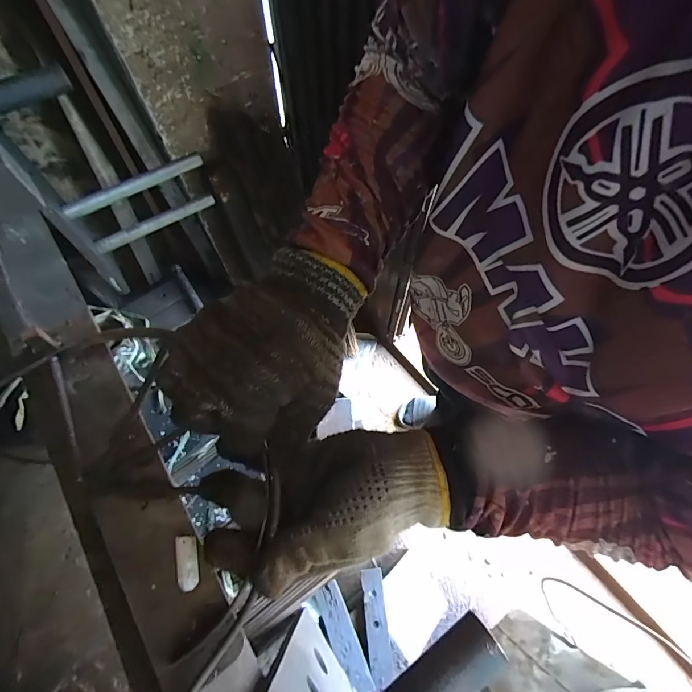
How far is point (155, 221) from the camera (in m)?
0.769
